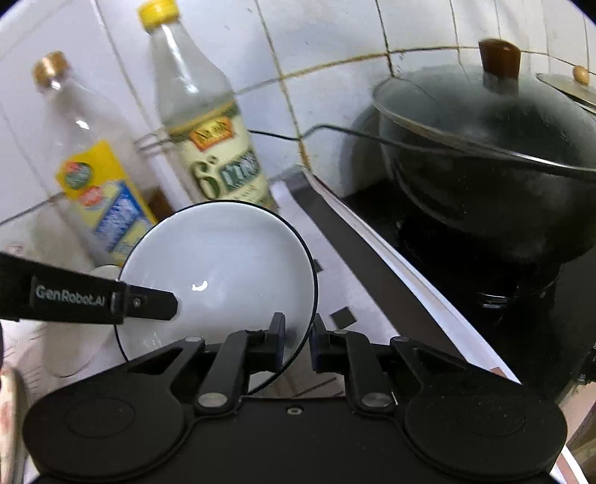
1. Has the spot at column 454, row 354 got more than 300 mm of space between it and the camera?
no
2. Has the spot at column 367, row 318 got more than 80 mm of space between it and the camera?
yes
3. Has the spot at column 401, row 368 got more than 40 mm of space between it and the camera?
yes
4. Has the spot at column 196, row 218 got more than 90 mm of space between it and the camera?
yes
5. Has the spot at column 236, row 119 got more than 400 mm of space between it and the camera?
no
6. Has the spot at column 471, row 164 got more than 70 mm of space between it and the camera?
yes
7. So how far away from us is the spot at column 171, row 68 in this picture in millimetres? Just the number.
163
